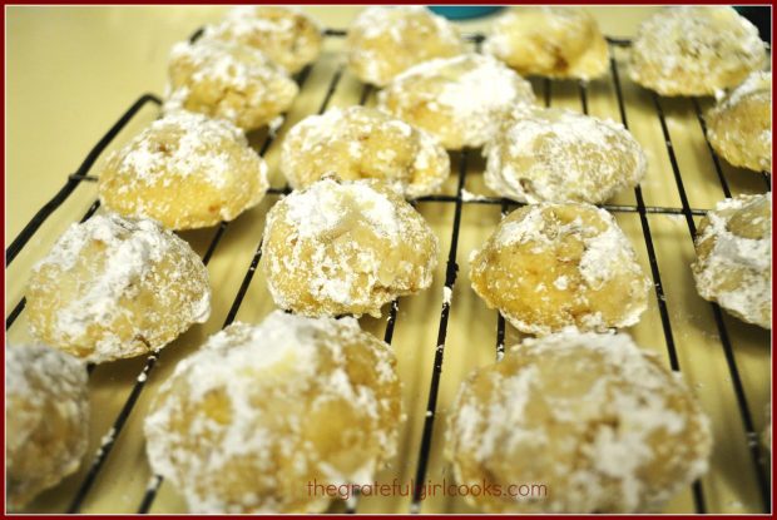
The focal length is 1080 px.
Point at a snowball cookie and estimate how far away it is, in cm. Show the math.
Position in the image: (117, 290)
Edges: (26, 303), (207, 275)
Apparent span = sqrt((207 - 26)^2 + (303 - 275)^2) = 183 px
True span: about 3.8 cm
Depth = focal length * true span / apparent span = 1080 * 3.8 / 183 = 22.4 cm
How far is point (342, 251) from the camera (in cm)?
23.1
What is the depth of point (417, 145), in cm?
26.9
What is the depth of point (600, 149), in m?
0.259
